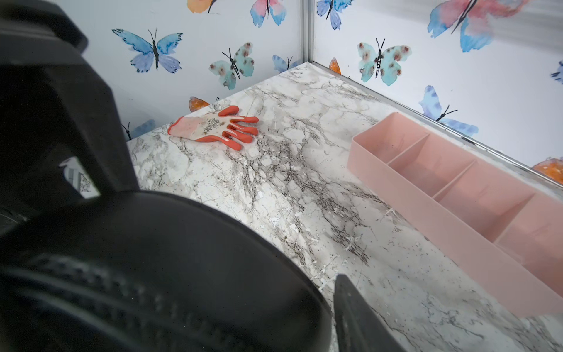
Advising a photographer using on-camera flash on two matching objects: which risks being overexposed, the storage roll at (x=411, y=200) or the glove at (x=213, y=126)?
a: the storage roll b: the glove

a

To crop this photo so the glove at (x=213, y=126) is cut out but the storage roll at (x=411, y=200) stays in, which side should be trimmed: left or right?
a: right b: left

b

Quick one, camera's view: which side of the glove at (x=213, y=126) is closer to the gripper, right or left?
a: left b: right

b

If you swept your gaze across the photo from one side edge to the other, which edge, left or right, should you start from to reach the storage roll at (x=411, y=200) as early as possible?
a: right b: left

a

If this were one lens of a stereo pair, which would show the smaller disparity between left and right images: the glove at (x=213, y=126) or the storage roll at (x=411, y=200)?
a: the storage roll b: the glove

b

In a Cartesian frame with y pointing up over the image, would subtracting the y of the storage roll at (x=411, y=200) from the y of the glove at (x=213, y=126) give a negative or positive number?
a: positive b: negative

a

